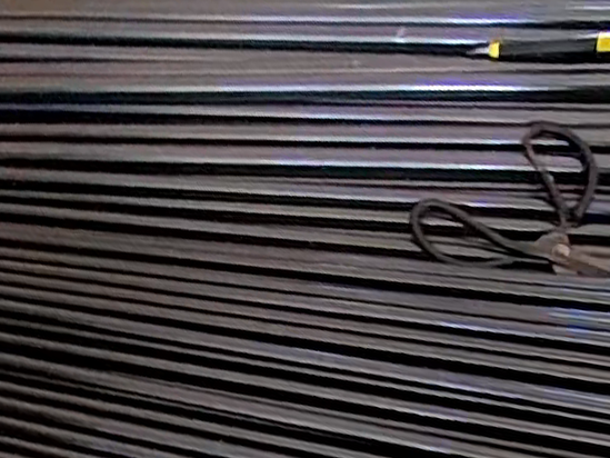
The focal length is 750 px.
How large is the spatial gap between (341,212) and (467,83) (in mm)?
176

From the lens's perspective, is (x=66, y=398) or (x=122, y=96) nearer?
(x=66, y=398)

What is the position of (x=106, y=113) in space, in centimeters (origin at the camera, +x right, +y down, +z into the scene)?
(-19.5, -11.3, 74.6)

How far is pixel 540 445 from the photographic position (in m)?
0.456

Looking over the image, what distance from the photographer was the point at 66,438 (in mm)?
503

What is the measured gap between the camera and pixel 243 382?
1.658ft

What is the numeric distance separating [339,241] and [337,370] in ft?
0.489

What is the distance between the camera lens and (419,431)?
0.469 metres

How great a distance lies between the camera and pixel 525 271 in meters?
0.567

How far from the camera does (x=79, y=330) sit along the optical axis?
54.7cm

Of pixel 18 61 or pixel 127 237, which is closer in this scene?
pixel 127 237

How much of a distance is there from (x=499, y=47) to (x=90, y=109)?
40.0 cm

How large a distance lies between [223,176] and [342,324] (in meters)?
0.210

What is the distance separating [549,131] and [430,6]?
7.75 inches

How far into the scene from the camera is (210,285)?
561 millimetres

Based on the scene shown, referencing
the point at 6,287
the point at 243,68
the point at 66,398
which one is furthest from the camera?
the point at 243,68

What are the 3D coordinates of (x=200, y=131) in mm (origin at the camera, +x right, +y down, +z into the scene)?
(-98, -91, 710)

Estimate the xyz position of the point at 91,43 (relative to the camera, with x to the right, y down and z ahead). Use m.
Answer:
(-0.218, -0.189, 0.781)

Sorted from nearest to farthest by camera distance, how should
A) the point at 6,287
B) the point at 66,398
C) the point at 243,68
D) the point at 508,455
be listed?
1. the point at 508,455
2. the point at 66,398
3. the point at 6,287
4. the point at 243,68

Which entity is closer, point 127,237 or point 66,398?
point 66,398

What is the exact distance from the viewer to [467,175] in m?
0.646

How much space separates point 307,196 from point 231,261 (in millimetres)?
100

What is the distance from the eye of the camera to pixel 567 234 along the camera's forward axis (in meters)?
0.606
